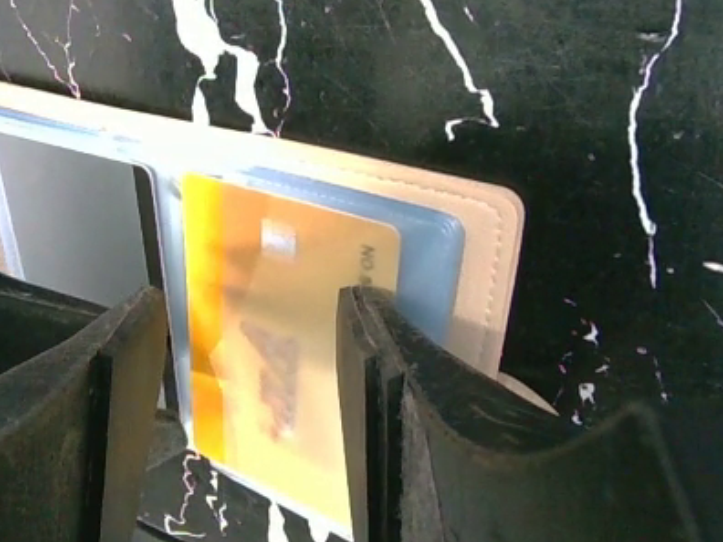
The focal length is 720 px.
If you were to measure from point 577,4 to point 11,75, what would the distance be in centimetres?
14.5

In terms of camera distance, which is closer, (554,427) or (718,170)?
(554,427)

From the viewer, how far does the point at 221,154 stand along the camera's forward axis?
0.155 m

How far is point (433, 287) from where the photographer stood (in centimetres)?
14.4

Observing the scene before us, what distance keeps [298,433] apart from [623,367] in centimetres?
7.9

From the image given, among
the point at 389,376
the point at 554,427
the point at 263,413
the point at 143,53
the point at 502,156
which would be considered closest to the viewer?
the point at 554,427

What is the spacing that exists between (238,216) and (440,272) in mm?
47

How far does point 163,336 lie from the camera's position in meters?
0.158

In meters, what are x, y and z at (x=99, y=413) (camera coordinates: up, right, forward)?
(-0.019, -0.035, 0.095)

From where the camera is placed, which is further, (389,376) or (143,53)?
(143,53)

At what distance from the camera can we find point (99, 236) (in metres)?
0.182

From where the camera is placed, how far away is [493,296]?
14.1 cm

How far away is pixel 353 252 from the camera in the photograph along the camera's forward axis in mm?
149

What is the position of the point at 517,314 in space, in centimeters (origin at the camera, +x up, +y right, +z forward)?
(-0.8, 3.0, 14.5)

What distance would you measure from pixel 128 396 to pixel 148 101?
0.078 m

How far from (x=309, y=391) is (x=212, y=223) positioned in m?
0.046

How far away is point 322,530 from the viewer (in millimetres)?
207

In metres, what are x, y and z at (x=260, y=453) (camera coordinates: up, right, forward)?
(-0.048, -0.027, 0.190)

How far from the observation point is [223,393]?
18.6 cm

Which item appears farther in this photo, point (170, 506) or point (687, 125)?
point (170, 506)

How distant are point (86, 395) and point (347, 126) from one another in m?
0.076

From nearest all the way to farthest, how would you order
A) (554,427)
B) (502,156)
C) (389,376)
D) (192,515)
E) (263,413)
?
(554,427)
(389,376)
(502,156)
(263,413)
(192,515)

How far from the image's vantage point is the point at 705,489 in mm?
37
